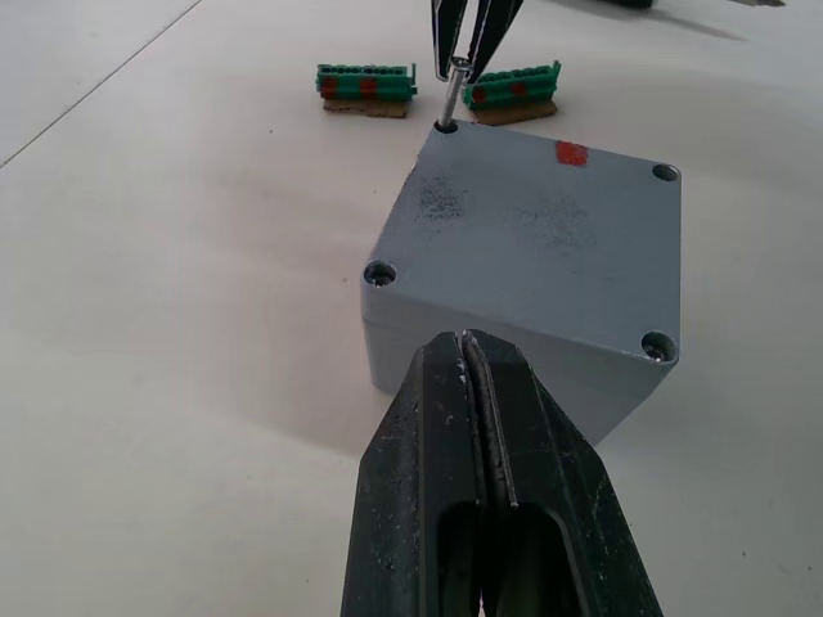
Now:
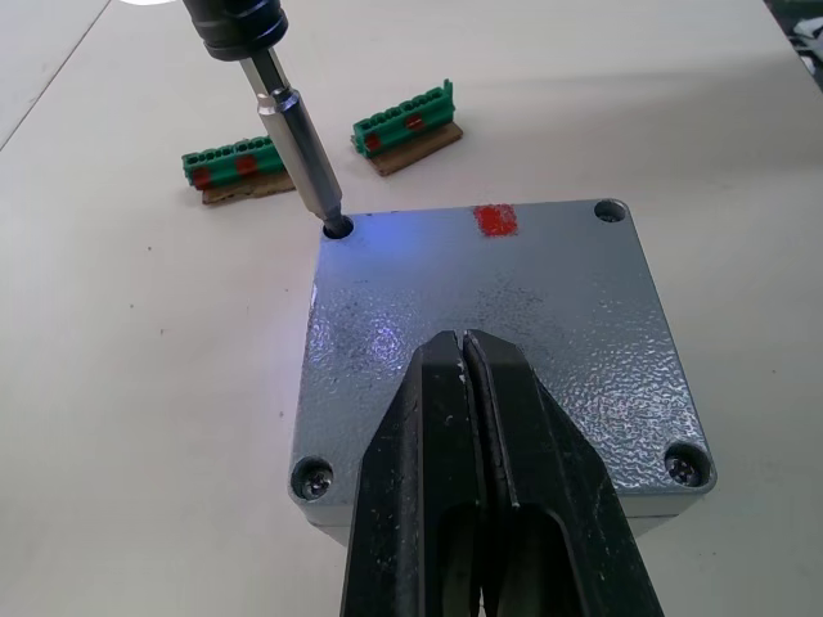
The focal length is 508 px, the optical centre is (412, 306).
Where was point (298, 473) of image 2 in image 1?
[370, 272]
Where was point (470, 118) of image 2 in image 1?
[566, 101]
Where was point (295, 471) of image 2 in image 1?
[368, 267]
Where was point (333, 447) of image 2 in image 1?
[400, 259]
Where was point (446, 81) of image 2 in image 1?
[556, 62]
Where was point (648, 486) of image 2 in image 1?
[626, 346]
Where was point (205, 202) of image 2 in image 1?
[325, 108]
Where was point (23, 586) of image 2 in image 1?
[127, 336]
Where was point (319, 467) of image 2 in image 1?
[385, 275]
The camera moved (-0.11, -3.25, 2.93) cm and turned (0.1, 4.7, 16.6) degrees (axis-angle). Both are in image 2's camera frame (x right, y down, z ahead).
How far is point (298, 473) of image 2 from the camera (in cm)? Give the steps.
In image 1: (370, 272)
Lens distortion: small
Without the rotation = (370, 272) rotated by (-0.1, -4.7, -16.6) degrees = (320, 292)
Parallax in y = 292 - 473 = -181 px
Pixels from centre = 292 - 306 = -14 px
Depth = (focal length · move down - pixels from centre · move ahead) / parallax = (508 · (-3.25) - (-14) · 2.93) / (-181) = (-1651 - (-41.02)) / (-181) = -1609.98 / (-181) = 8.9 cm
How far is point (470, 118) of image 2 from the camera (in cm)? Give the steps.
In image 1: (566, 101)
Lens distortion: small
Without the rotation = (566, 101) rotated by (-0.1, -4.7, -16.6) degrees = (459, 76)
Parallax in y = 76 - 118 = -42 px
Pixels from centre = 76 - 306 = -230 px
Depth = (focal length · move down - pixels from centre · move ahead) / parallax = (508 · (-3.25) - (-230) · 2.93) / (-42) = (-1651 - (-673.9)) / (-42) = -977.1 / (-42) = 23.3 cm
